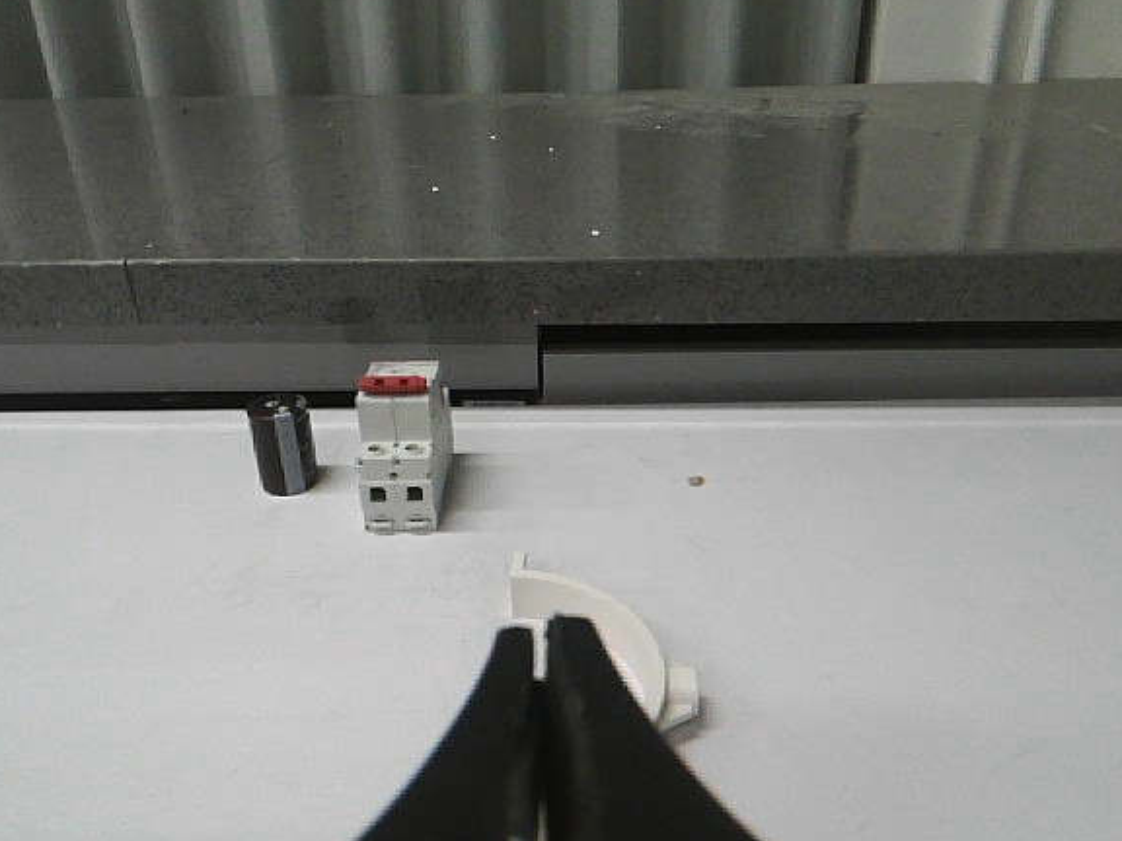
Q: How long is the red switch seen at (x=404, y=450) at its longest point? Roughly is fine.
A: Around 8 cm.
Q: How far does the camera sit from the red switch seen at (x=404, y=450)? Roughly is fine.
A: Around 45 cm.
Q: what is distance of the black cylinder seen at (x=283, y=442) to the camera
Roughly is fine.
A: Around 48 cm.
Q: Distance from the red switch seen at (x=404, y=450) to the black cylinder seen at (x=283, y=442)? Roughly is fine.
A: Around 7 cm.
